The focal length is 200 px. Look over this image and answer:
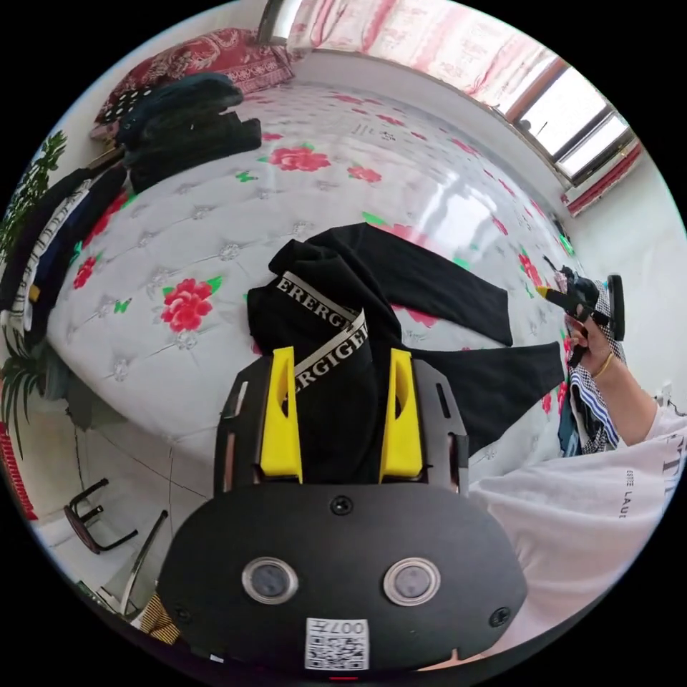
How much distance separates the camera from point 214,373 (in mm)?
236

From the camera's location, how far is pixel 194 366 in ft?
0.76

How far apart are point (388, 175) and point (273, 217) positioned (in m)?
0.38

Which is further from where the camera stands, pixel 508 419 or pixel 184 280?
pixel 508 419

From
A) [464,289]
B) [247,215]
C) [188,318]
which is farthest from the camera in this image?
[464,289]

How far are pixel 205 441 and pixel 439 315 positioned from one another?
424mm

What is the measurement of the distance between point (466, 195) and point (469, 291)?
506 millimetres

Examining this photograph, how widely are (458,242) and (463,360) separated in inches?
12.51

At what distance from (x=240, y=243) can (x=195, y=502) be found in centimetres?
41.3

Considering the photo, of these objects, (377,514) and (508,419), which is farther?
(508,419)

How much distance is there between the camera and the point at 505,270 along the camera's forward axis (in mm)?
463

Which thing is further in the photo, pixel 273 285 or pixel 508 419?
pixel 508 419

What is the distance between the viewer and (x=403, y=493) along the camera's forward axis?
4.8 centimetres

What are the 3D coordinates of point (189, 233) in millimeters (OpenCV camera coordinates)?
(-294, -217, 273)

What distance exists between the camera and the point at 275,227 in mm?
314

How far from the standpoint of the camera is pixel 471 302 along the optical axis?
37.6 centimetres

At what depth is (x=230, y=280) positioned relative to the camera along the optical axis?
27.4cm

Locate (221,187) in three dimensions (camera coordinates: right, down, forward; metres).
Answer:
(-0.280, -0.363, 0.312)

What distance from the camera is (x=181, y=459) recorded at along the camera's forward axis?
19.6cm

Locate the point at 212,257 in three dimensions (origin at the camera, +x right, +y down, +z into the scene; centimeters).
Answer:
(-22.6, -15.4, 27.5)

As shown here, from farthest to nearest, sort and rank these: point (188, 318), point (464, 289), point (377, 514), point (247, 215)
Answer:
point (464, 289), point (247, 215), point (188, 318), point (377, 514)

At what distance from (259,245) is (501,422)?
57.2 centimetres

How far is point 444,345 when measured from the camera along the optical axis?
33.2 centimetres
